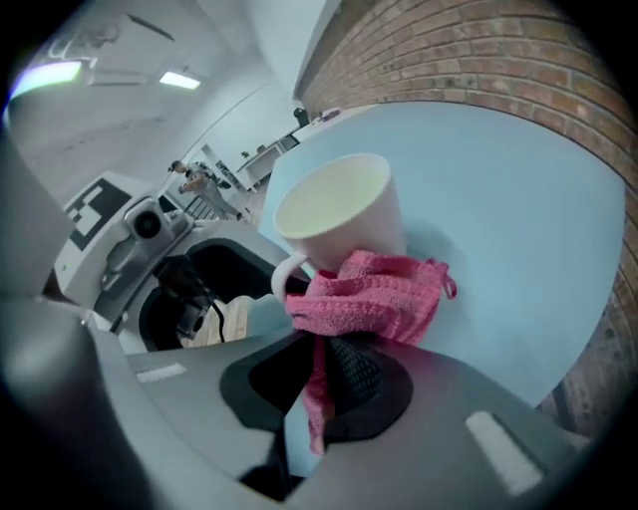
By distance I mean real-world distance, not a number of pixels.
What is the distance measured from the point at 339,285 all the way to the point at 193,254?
0.095m

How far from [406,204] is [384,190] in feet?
0.422

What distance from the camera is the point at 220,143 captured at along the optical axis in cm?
296.7

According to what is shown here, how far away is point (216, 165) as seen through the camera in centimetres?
338.9

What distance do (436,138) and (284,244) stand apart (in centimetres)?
37.4

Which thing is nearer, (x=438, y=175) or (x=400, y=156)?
(x=438, y=175)

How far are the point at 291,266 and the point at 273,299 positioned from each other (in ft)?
0.401

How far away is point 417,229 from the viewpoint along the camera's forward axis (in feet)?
0.482

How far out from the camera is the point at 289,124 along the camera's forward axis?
2.951 metres

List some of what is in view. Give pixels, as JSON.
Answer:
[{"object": "mug", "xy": [334, 209]}, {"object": "cloth", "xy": [373, 299]}]

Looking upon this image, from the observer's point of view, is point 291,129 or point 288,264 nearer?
point 288,264

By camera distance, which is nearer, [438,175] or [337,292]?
[337,292]

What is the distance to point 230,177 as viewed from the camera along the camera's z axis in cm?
375.9

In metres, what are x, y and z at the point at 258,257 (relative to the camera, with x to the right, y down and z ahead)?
(-0.038, 0.003, 0.086)

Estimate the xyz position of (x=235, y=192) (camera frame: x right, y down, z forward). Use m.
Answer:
(-2.696, -1.868, 4.149)

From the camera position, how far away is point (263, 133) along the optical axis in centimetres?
303.5

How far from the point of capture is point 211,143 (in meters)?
2.900

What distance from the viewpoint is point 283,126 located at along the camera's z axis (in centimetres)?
296.4
